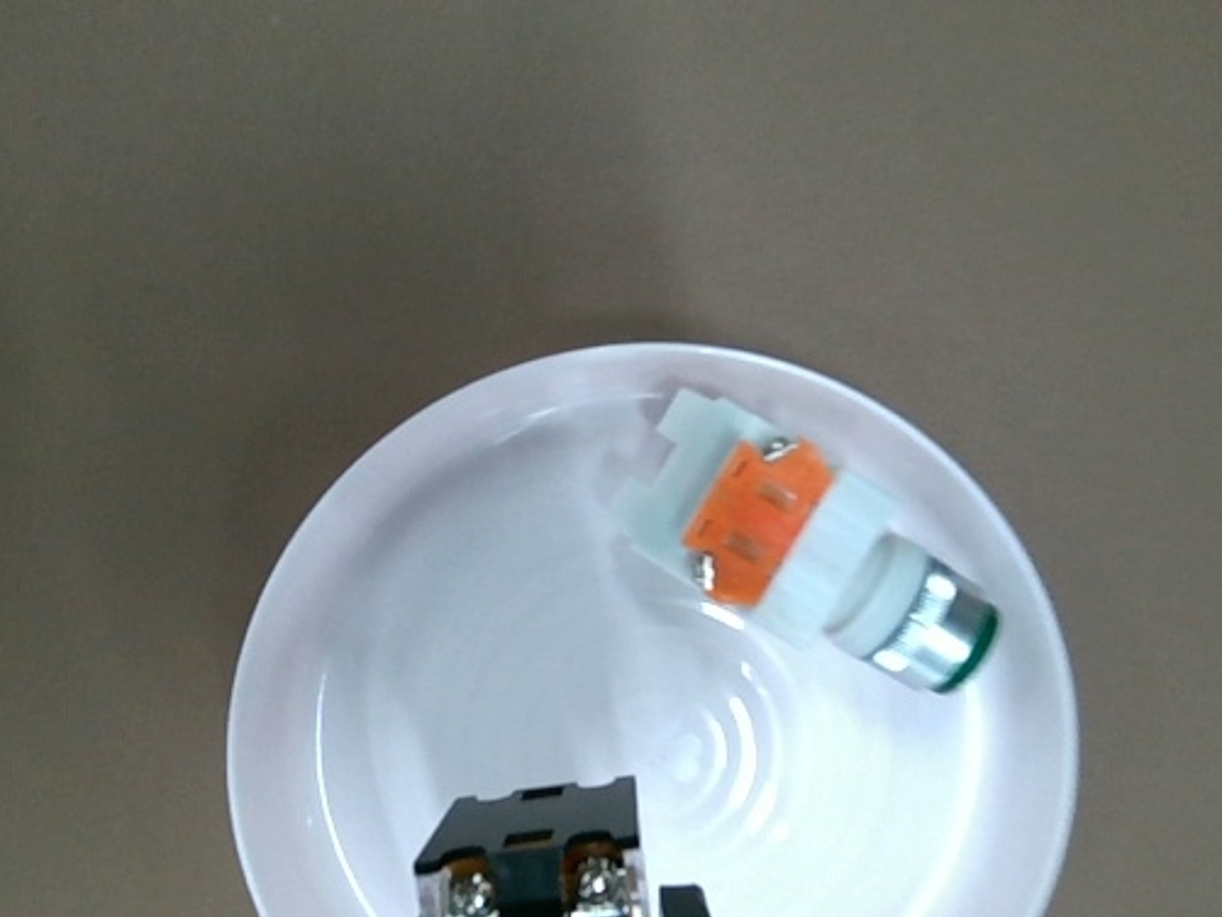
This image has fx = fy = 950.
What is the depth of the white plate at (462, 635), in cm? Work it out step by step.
Real size: about 17.9 cm
Edge pixels: (245, 646), (1074, 713)
Size in pixels = sqrt((1074 - 245)^2 + (713 - 646)^2) = 832 px
Depth = focal length * real size / size in pixels = 950 * 17.9 / 832 = 20.4 cm
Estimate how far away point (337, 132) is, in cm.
20.1
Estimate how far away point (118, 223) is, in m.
0.202
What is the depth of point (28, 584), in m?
0.211
